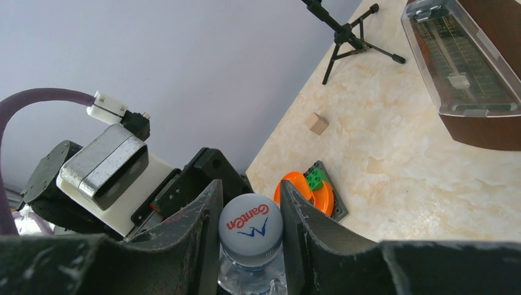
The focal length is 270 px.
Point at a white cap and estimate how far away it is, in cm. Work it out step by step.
Position in the image: (250, 218)
Endpoints: (250, 193), (250, 265)
Size in pixels = 265 - 193 = 72 px
True size ≈ 3.2 cm
Depth = focal length × true size / size in pixels = 270 × 3.2 / 72 = 12.0 cm
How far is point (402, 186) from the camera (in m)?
0.370
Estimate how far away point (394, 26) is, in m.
0.502
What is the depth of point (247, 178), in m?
0.736
